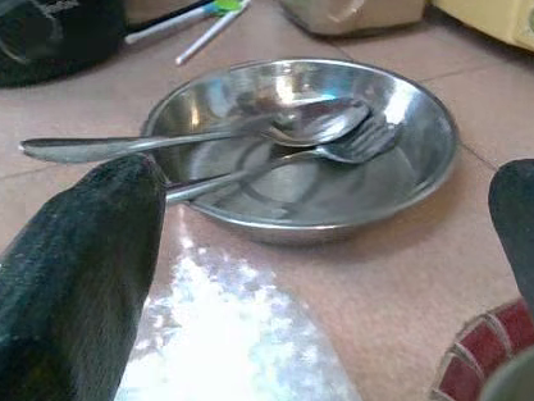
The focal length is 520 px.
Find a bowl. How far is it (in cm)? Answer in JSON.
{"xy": [316, 200], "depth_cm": 26.9}
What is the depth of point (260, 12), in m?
0.51
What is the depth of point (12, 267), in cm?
6.2
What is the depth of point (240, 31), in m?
0.47
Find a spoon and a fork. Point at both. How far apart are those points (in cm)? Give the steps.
Spoon: pixel (310, 123), depth ~ 30.7 cm
Fork: pixel (373, 136), depth ~ 30.1 cm
Gap in the image plane ~ 3.8 cm
Depth gap = 30.7 - 30.1 = 0.6 cm
Distance = sqrt(gap in the image plane**2 + depth gap**2) = sqrt(3.8**2 + 0.6**2) = 3.8 cm
